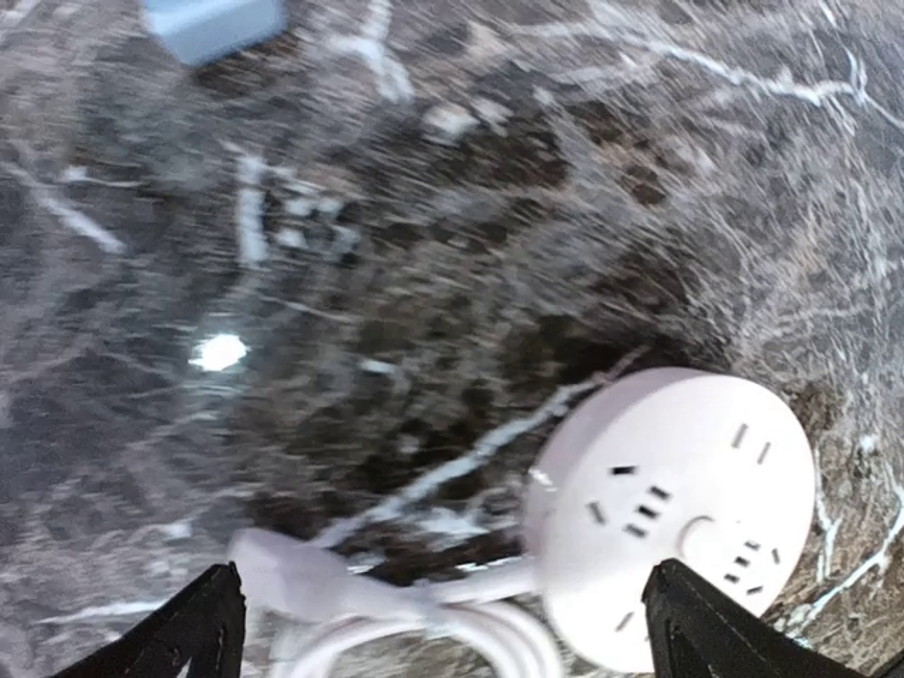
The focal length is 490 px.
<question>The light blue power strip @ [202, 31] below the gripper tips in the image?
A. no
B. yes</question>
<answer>A.</answer>
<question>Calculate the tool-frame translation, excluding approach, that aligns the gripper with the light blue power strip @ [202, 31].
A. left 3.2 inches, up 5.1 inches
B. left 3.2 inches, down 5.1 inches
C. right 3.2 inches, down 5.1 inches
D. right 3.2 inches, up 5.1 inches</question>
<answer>A.</answer>
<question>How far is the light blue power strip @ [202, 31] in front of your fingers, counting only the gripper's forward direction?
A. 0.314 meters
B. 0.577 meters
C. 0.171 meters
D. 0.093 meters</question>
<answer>D.</answer>
